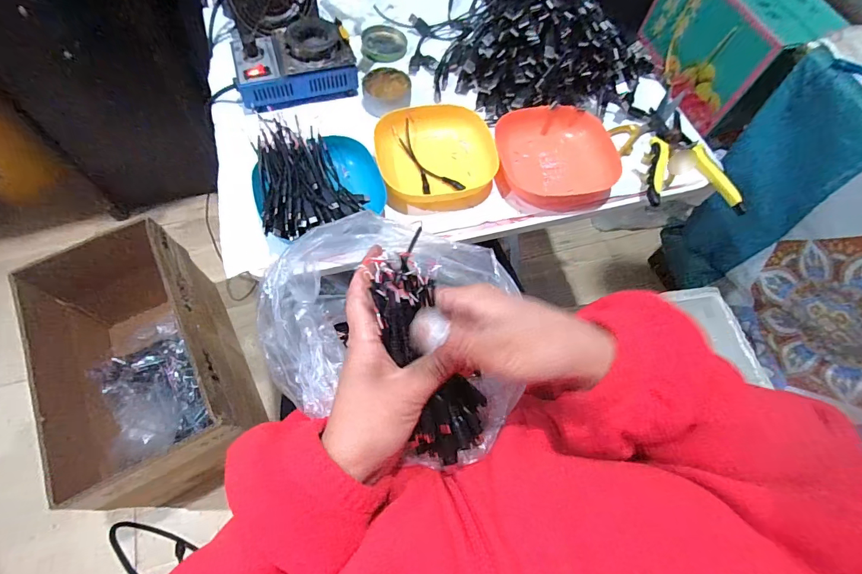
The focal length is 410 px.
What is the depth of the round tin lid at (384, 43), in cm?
59.5
